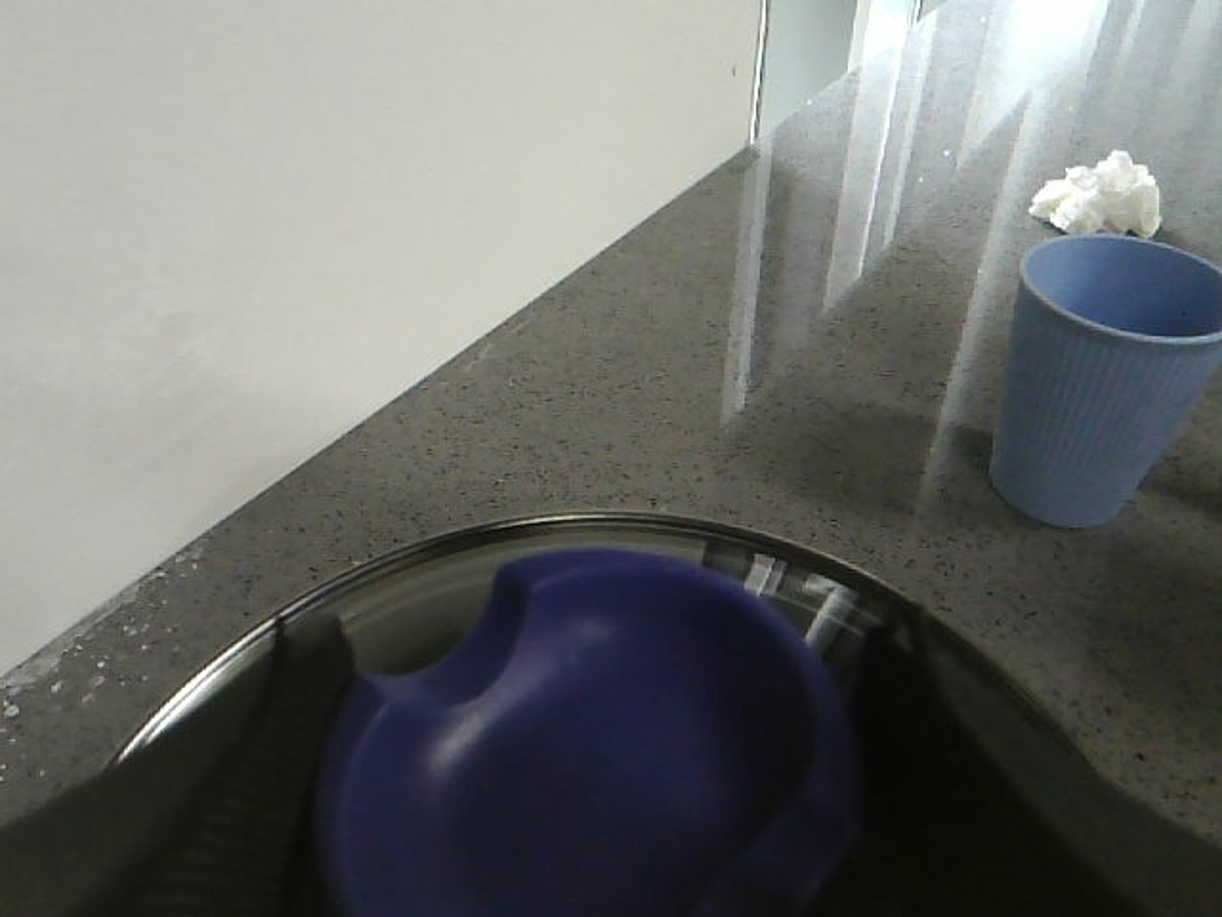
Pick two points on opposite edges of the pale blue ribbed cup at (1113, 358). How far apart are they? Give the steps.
Real size ≈ 12.2 cm
Endpoints: (1088, 526), (1132, 237)
Size in pixels = √((1132 − 1088)² + (526 − 237)²) = 292 px
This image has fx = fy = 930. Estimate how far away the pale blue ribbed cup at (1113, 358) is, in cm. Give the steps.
Distance from the camera = focal length × real size ÷ size in pixels = 930 × 12.2 ÷ 292 = 38.9 cm
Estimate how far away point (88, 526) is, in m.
0.367
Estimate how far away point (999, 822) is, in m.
0.073
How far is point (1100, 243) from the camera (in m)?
0.387
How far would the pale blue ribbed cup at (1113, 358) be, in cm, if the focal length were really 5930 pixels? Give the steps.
Distance from the camera = focal length × real size ÷ size in pixels = 5930 × 12.2 ÷ 292 = 247.8 cm
